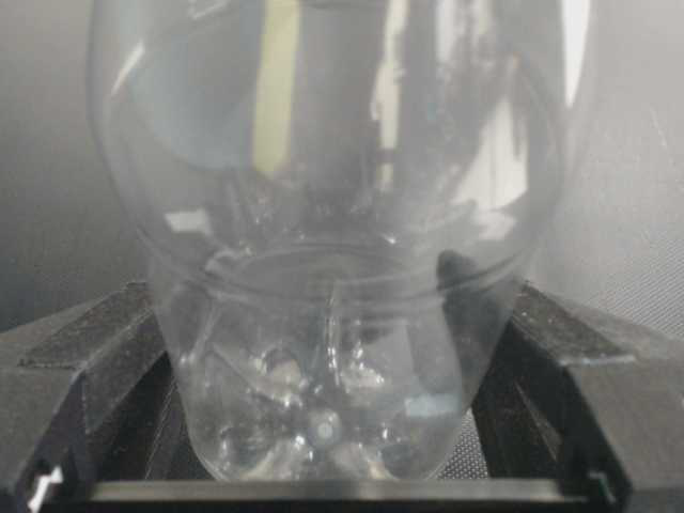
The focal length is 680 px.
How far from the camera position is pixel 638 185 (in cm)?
18.5

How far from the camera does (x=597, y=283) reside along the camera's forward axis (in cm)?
16.8

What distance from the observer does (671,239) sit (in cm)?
17.6

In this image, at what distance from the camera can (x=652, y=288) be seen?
167 millimetres

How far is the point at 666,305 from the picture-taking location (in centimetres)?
16.5

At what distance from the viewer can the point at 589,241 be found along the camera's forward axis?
6.88 inches

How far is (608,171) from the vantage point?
7.38 inches

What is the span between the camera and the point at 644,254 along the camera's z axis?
173mm
